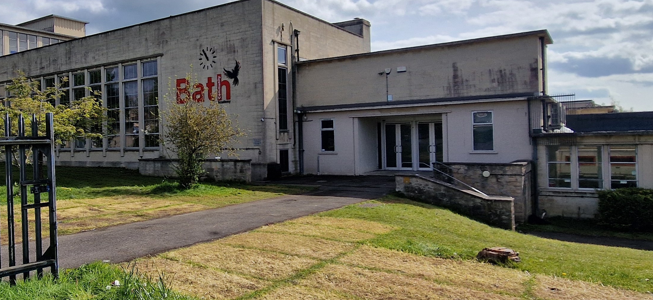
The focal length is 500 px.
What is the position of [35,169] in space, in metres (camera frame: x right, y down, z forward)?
(-2.84, 0.19, 5.11)

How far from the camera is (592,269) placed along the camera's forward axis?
6.83m

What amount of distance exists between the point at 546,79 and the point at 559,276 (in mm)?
13212

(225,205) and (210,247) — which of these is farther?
(225,205)

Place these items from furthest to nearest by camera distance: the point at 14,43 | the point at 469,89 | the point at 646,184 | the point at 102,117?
the point at 14,43 > the point at 102,117 > the point at 469,89 > the point at 646,184

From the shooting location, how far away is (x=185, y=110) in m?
15.6

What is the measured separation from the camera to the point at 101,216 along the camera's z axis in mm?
11065

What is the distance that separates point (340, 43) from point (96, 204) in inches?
607

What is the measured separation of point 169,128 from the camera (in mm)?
16514

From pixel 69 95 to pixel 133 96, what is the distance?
547cm

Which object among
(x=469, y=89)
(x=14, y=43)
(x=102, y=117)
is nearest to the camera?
(x=469, y=89)

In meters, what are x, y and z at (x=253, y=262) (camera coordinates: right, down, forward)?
(-0.93, 1.45, 6.61)

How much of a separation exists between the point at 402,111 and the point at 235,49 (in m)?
7.43

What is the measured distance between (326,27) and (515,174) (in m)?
12.7

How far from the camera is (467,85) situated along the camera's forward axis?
18.2m

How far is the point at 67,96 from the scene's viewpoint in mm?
28464

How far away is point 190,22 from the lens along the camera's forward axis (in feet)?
74.2

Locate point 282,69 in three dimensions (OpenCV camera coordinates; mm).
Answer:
(-1855, -3463, 21708)

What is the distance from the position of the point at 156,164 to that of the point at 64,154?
1120 centimetres

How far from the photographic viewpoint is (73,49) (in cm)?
2783

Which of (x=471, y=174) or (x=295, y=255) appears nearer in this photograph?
(x=295, y=255)

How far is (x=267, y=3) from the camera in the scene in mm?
20424

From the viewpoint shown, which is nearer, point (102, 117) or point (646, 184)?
point (646, 184)
